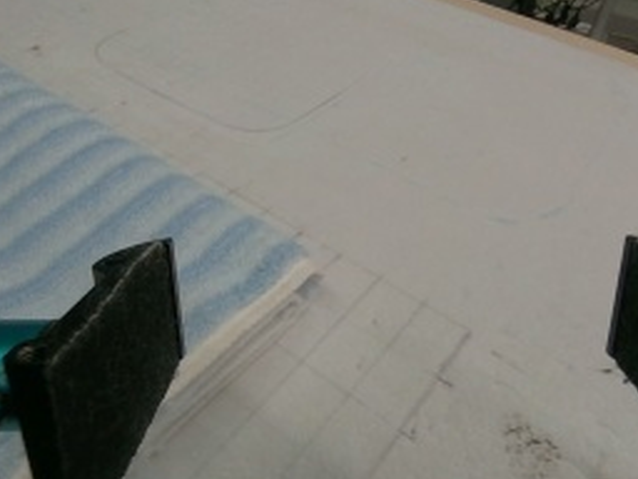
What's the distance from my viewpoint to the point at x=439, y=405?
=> roughly 17.2 centimetres
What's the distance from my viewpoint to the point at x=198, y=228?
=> roughly 22.2 centimetres
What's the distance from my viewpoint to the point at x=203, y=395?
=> roughly 17.1 centimetres
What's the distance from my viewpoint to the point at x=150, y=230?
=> roughly 22.0 centimetres
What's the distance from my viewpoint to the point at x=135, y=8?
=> roughly 36.6 centimetres
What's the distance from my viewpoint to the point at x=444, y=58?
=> roughly 34.3 centimetres
